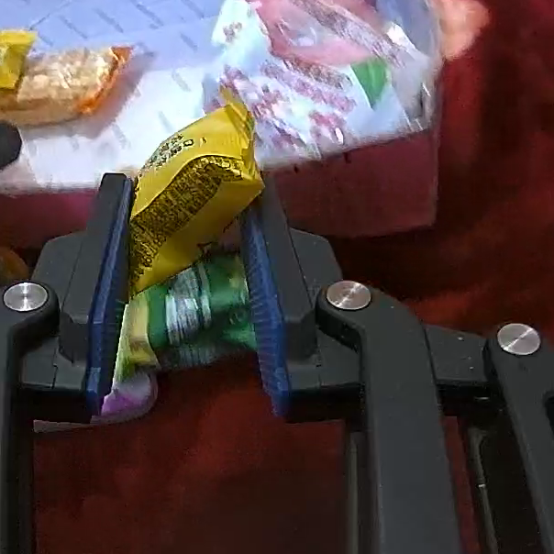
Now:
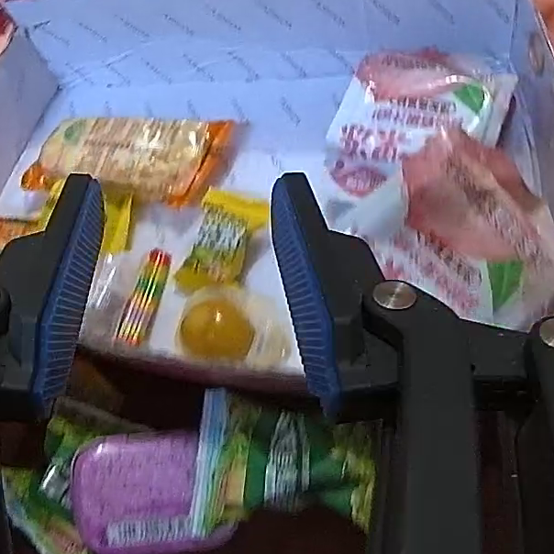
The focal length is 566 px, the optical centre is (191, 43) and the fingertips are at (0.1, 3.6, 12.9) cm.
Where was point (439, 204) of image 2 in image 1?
[296, 30]
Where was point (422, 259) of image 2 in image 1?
[294, 81]
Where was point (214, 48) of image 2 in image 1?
out of view
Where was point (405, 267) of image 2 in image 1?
[281, 90]
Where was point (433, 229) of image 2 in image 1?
[296, 54]
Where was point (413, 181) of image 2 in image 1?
[268, 17]
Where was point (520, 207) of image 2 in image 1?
[369, 22]
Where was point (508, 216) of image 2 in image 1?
[359, 27]
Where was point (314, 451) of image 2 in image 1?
[214, 283]
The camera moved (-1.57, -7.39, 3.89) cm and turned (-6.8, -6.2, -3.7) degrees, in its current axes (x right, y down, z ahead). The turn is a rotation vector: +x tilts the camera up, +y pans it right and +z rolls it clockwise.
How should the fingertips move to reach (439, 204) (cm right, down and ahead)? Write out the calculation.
In image 1: (296, 30)
Lens distortion: large, but it has little effect on this depth
Corrected for the turn = (296, 30) rotated by (6.8, 6.2, 3.7) degrees = (365, -30)
Disparity in y = -30 - 204 = -234 px
Pixels from centre = -30 - 43 = -73 px
Depth = (focal length * move down - pixels from centre * move ahead) / disparity = (566 * (-7.39) - (-73) * 3.89) / (-234) = (-4182.74 - (-283.97)) / (-234) = -3898.77 / (-234) = 16.7 cm
Right of the camera ≈ 8.1 cm
Down from the camera ≈ 5.2 cm
From the fingertips = (right, down, depth) - fingertips = (8.1, 5.2, 16.7) - (0.1, 3.6, 12.9) = (8.0, 1.6, 3.8) cm
Between the fingers? no
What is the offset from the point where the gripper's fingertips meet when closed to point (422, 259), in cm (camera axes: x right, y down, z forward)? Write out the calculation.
In image 1: (294, 81)
Lens distortion: too large to triangulate
Depth by eye ≈ 16.4 cm
Right of the camera ≈ 7.5 cm
Down from the camera ≈ 7.0 cm
From the fingertips = (right, down, depth) - fingertips = (7.5, 7.0, 16.4) - (0.1, 3.6, 12.9) = (7.4, 3.4, 3.5) cm
Between the fingers? no
